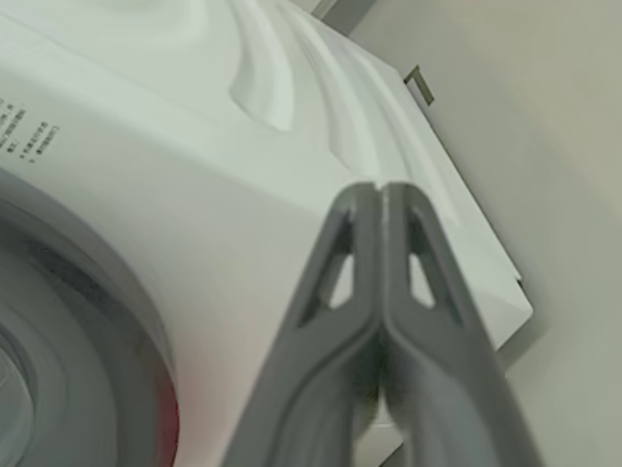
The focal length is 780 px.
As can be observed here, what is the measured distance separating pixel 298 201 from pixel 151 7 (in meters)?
0.184

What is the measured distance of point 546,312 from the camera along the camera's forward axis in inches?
24.82

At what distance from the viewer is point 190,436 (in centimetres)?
60.9

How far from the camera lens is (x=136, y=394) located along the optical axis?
495 millimetres

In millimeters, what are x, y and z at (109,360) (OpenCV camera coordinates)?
(-117, 72, 472)

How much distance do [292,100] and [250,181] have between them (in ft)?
0.442

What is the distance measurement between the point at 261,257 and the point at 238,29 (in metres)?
0.208

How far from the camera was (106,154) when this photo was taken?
0.437m

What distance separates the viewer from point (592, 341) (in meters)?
0.585

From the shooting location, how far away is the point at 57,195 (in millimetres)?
449

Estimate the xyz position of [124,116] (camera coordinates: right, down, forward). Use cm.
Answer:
(-10.4, -6.5, 43.2)

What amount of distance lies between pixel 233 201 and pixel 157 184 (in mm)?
47

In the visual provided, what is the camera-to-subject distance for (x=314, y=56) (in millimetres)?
699

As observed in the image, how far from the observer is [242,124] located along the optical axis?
0.509 metres

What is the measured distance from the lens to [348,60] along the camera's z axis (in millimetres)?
767

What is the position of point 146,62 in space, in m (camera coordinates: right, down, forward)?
(-0.103, -0.106, 0.481)
